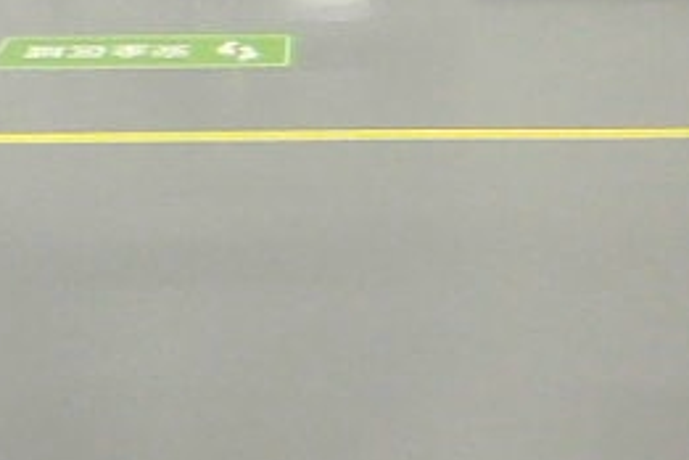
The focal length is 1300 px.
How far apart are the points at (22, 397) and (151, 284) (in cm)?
30.6
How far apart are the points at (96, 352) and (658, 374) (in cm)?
82.3
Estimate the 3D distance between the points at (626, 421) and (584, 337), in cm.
21.4
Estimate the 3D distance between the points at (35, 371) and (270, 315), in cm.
36.9
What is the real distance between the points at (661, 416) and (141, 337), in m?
0.764
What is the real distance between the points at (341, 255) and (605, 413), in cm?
65.3
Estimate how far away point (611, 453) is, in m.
1.671
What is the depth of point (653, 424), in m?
1.733
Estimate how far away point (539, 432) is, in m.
1.711
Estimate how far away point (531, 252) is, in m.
2.261
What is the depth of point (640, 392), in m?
1.818
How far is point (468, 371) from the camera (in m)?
1.888
